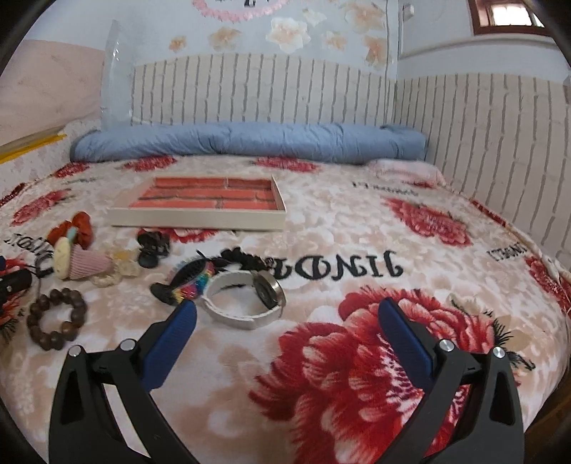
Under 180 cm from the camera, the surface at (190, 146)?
Yes.
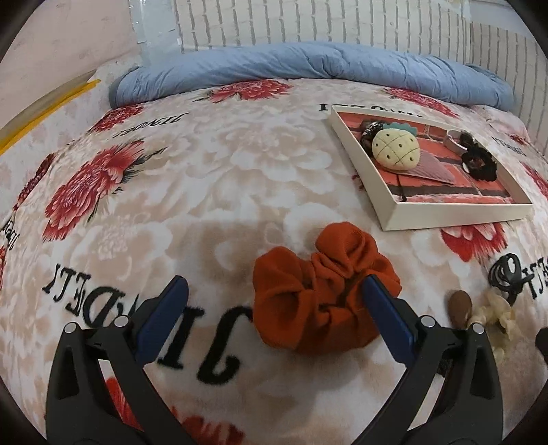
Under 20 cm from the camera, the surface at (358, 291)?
Yes.
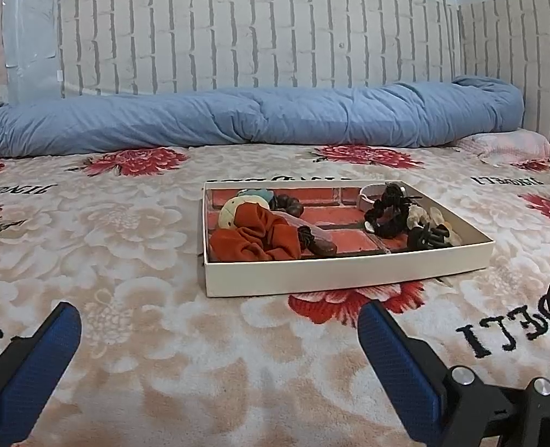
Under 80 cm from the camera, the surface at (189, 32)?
No.
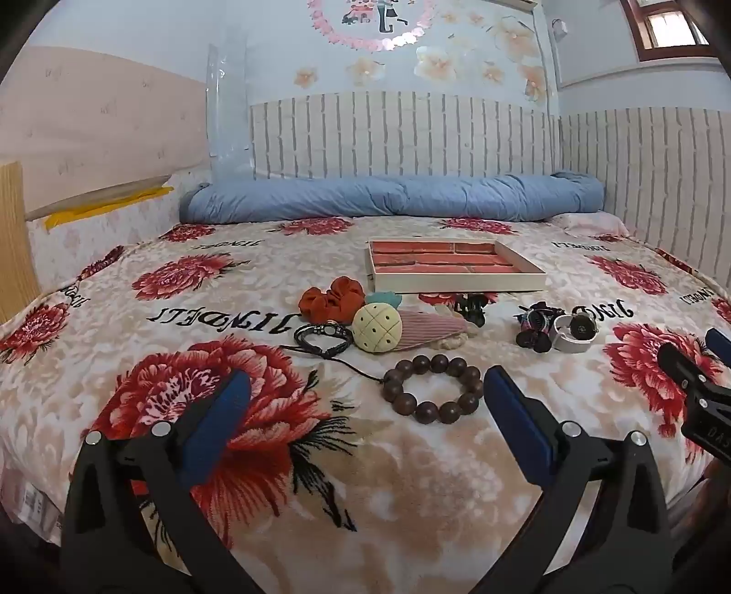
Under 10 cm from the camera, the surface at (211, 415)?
Yes.
